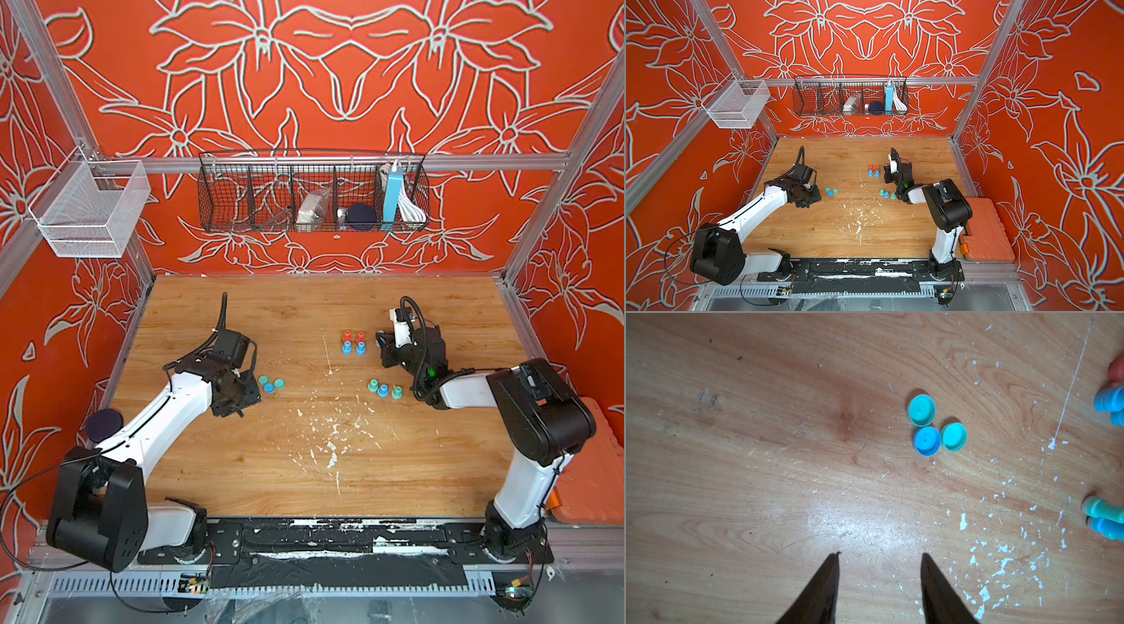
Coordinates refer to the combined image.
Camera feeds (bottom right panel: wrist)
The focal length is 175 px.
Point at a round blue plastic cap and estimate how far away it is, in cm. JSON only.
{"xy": [927, 440], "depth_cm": 17.1}
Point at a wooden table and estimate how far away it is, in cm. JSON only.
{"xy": [733, 474], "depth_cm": 14.2}
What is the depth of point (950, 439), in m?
0.176
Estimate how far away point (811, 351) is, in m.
0.138
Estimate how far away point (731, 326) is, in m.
0.124
